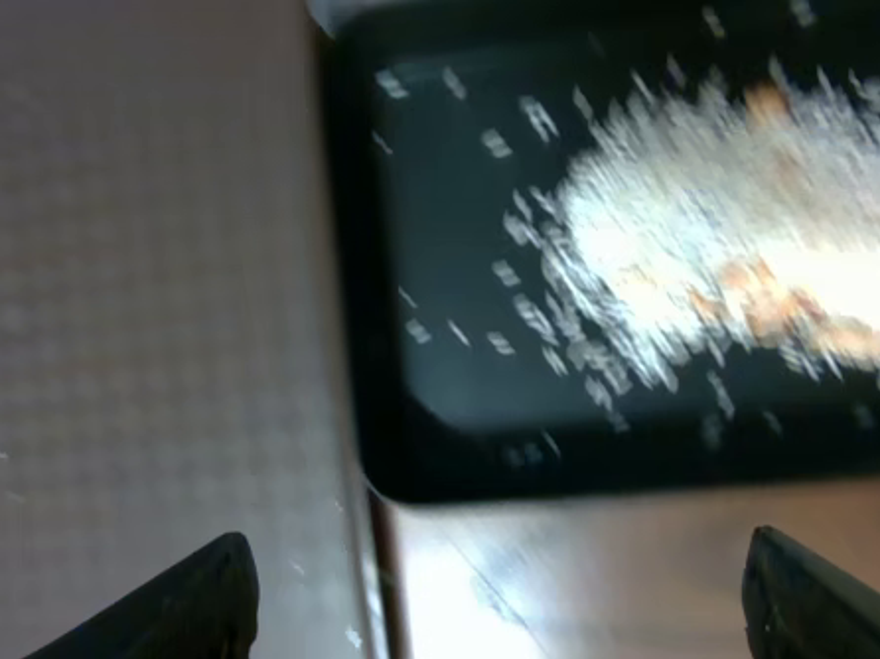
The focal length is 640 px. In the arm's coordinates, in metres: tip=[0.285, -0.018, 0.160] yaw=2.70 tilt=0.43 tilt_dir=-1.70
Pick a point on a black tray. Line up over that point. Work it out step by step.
Black tray: pixel (482, 427)
Spot straight below the gripper: (546, 429)
Gap right in the image ≈ -0.027 m
Gap up in the image ≈ 0.001 m
Image right, in the arm's axes = (cos(yaw), sin(yaw)) = (cos(2.70), sin(2.70)) = (-0.904, 0.427)
Image up, in the arm's axes = (-sin(yaw), cos(yaw)) = (-0.427, -0.904)
Move = gap right × image right + gap up × image up = -0.027 × (-0.904, 0.427) + 0.001 × (-0.427, -0.904) = (0.024, -0.012) m
Target = tip + move = (0.285, -0.018) + (0.024, -0.012) = (0.309, -0.030) m
Length of the move = √(0.024² + (-0.012)²) = 0.027 m
Lined up already (within 0.02 m)? 0.027 ≥ 0.02, so no
